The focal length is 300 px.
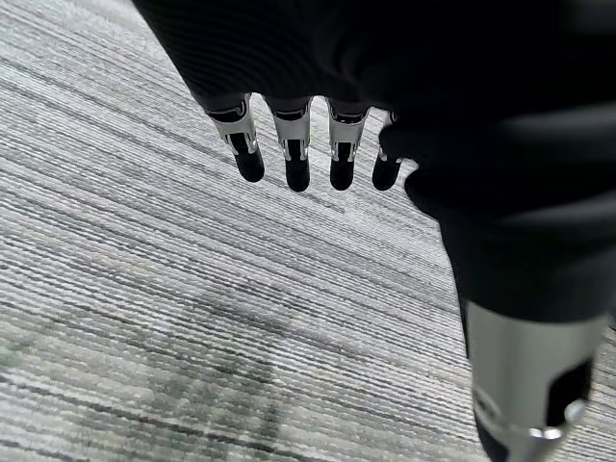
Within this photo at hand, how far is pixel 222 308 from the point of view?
8.94 inches

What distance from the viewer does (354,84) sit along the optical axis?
66 millimetres

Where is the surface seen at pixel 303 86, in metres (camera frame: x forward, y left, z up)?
(0.085, 0.003, 0.046)

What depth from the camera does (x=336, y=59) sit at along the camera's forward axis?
63mm

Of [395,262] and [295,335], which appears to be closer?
[295,335]

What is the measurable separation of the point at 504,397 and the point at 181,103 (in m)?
0.415

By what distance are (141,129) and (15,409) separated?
10.17 inches

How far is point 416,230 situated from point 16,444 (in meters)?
0.413

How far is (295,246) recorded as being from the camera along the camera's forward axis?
0.300 meters

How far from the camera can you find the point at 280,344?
23.0cm

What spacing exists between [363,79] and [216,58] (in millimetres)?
44

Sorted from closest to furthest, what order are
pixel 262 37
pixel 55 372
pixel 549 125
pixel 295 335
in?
pixel 549 125 < pixel 262 37 < pixel 55 372 < pixel 295 335

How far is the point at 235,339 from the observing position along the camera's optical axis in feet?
0.712

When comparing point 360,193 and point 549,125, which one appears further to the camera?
point 360,193

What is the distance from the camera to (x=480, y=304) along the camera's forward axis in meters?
0.066

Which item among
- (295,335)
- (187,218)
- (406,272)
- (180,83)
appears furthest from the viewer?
(180,83)

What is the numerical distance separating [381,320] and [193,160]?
0.818 ft

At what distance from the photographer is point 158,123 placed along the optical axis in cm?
32.4

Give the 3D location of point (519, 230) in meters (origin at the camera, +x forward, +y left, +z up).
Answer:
(0.052, -0.035, 0.003)

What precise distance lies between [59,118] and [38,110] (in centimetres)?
1.8

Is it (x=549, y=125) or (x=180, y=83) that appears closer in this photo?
(x=549, y=125)

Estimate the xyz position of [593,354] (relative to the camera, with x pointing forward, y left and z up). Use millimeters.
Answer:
(63, -59, -23)

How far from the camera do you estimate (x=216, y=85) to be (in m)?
0.090
